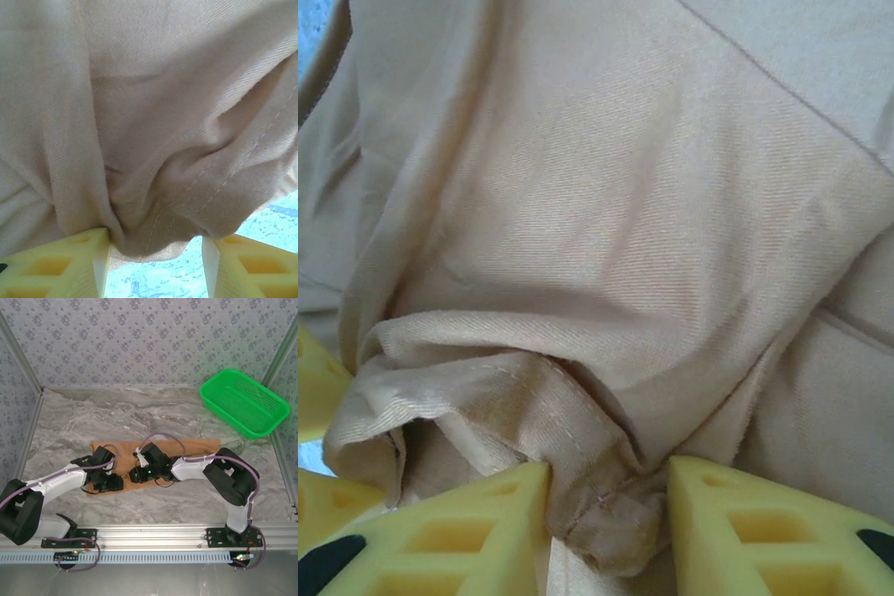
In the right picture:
Q: From the tips of the fingers, how far is it to the t-shirt at 640,224?
A: 5.0 cm
